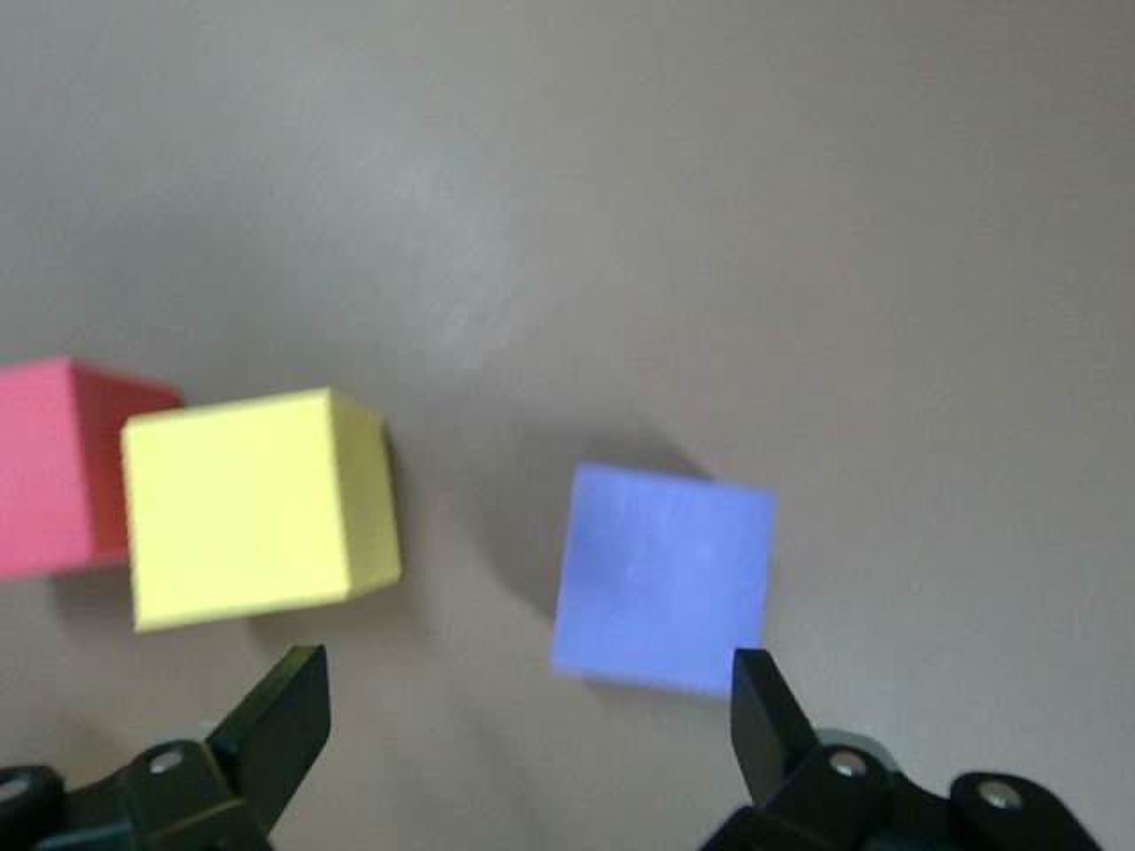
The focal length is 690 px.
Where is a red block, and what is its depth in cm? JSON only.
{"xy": [62, 467], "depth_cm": 20.3}
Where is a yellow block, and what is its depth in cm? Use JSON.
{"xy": [249, 506], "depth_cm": 20.1}
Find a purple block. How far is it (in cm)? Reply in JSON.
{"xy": [662, 573], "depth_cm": 20.1}
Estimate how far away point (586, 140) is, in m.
0.275
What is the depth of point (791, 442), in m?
0.264
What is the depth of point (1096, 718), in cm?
25.5
